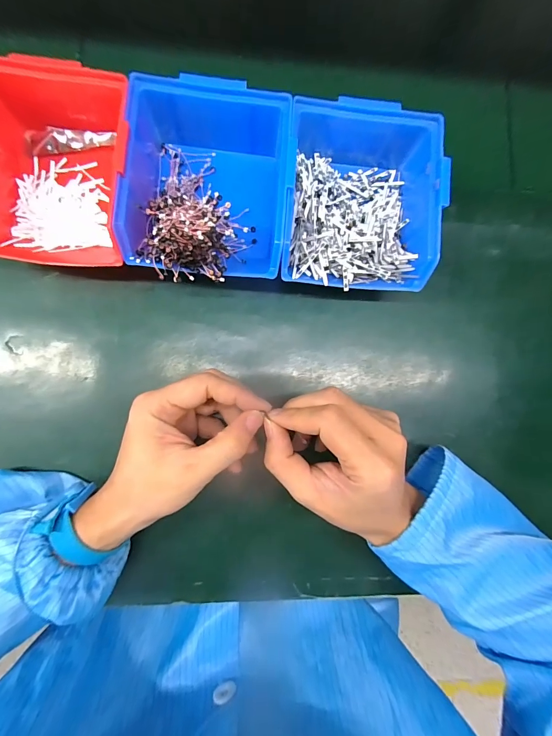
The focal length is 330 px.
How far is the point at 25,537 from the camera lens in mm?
221

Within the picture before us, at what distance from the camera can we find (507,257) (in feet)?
1.112

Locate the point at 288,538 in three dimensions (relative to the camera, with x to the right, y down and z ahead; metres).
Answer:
(0.012, 0.155, 0.302)

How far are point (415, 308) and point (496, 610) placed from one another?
25.1 centimetres

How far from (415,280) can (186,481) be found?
242 millimetres

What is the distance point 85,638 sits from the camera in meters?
0.274

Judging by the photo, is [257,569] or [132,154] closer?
[132,154]

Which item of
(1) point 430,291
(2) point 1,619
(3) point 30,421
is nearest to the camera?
(2) point 1,619

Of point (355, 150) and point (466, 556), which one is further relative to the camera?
point (355, 150)

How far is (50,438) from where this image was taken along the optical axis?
0.293m

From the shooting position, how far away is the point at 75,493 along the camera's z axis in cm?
24.5

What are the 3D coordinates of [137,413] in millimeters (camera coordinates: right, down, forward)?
(-93, 31, 224)

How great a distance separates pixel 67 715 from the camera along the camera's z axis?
237 mm

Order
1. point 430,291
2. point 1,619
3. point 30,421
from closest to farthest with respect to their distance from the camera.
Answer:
point 1,619
point 30,421
point 430,291

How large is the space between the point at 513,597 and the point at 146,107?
0.465 m

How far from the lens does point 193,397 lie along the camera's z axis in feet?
0.746

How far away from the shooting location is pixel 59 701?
0.777 feet

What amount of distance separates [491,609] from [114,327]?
380 millimetres

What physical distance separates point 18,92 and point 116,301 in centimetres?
17.2

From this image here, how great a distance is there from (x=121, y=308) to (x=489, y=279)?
0.363 metres

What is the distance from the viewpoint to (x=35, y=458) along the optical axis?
29.2 centimetres

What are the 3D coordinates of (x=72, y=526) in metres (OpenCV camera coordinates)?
(-0.138, 0.107, 0.225)

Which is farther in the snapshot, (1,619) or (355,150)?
(355,150)
